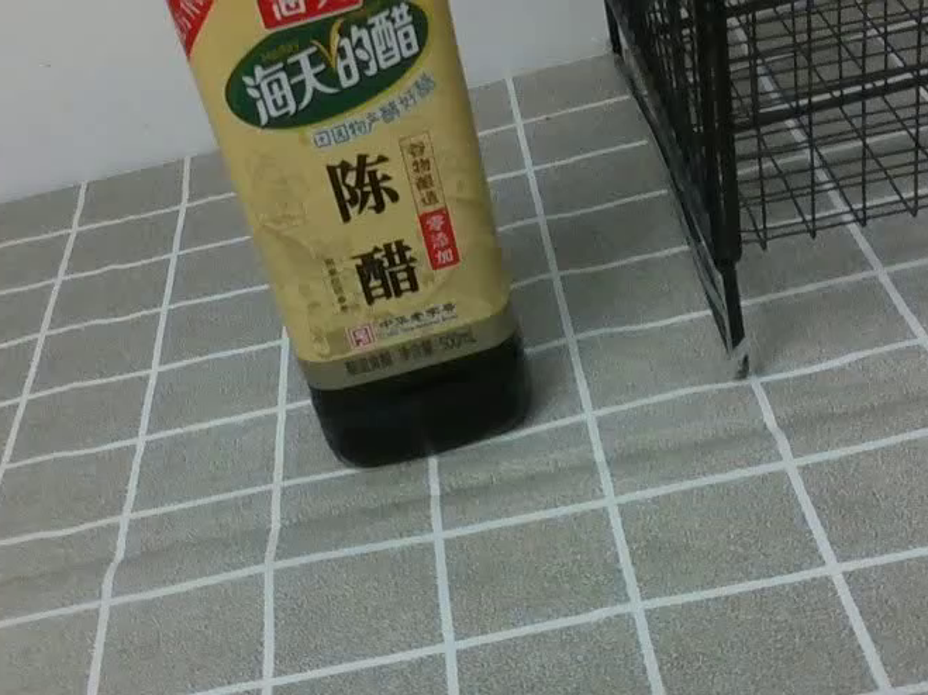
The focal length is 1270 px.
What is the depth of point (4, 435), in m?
0.432
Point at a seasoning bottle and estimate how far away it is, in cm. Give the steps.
Pixel: (378, 239)
Edge pixels: (253, 241), (483, 170)
Apparent size = sqrt((483 - 253)**2 + (241 - 170)**2) = 241 px
Actual size ~ 6.4 cm
Depth = focal length * actual size / apparent size = 1270 * 6.4 / 241 = 33.7 cm
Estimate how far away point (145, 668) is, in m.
0.335
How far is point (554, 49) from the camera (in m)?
0.547
